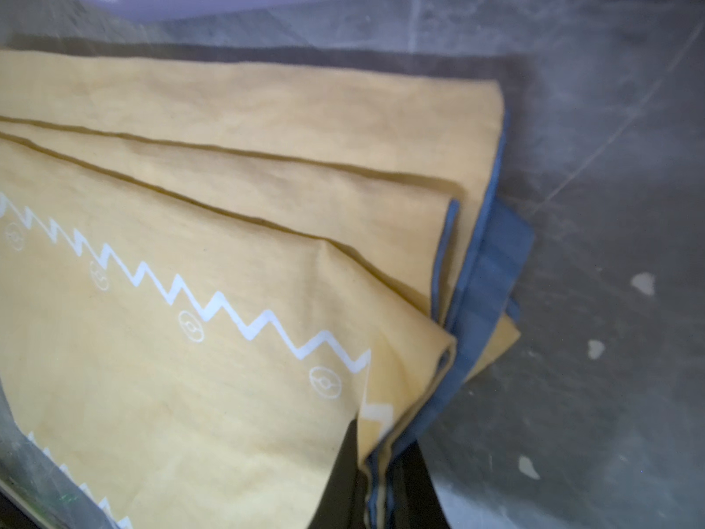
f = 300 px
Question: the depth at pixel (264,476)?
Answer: 11.0 cm

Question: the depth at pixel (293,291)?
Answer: 8.6 cm

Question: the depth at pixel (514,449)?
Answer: 8.3 cm

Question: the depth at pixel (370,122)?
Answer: 7.3 cm

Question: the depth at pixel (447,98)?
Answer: 6.8 cm

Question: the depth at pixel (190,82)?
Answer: 9.2 cm

